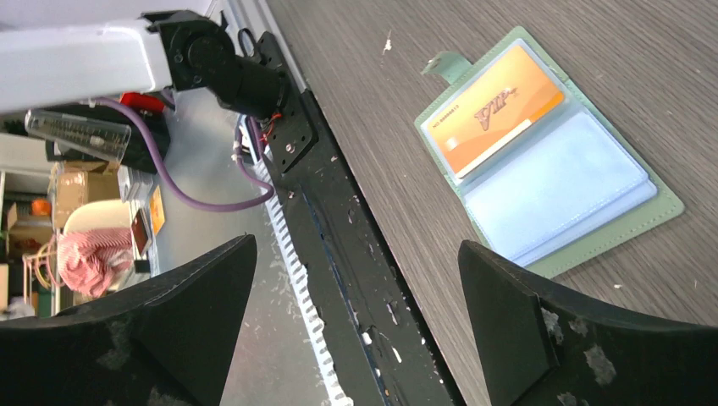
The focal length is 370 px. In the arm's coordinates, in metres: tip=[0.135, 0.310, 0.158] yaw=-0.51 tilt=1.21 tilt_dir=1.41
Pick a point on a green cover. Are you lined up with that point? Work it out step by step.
Green cover: pixel (664, 206)
Where the gripper would land if it went straight down: (496, 258)
Error right in the picture ≈ 0.095 m
Error up in the picture ≈ 0.025 m
Picture right, in the arm's axes = (cos(yaw), sin(yaw)) = (cos(-0.51), sin(-0.51)) = (0.873, -0.488)
Picture up, in the arm's axes = (-sin(yaw), cos(yaw)) = (0.488, 0.873)
Move = error right * picture right + error up * picture up = 0.095 * (0.873, -0.488) + 0.025 * (0.488, 0.873) = (0.095, -0.025) m
New position = tip + move = (0.135, 0.310) + (0.095, -0.025) = (0.230, 0.285) m
Length of the move = sqrt(0.095^2 + (-0.025)^2) = 0.098 m
Lined up (within 0.02 m)? 0.098 >= 0.02, so no
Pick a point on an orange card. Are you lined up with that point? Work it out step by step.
Orange card: pixel (512, 95)
Where the gripper would land if it went straight down: (496, 258)
Error right in the picture ≈ 0.025 m
Error up in the picture ≈ 0.109 m
Picture right, in the arm's axes = (cos(yaw), sin(yaw)) = (cos(-0.51), sin(-0.51)) = (0.873, -0.488)
Picture up, in the arm's axes = (-sin(yaw), cos(yaw)) = (0.488, 0.873)
Move = error right * picture right + error up * picture up = 0.025 * (0.873, -0.488) + 0.109 * (0.488, 0.873) = (0.075, 0.083) m
New position = tip + move = (0.135, 0.310) + (0.075, 0.083) = (0.210, 0.393) m
Length of the move = sqrt(0.075^2 + 0.083^2) = 0.112 m
Lined up (within 0.02 m)? 0.112 >= 0.02, so no
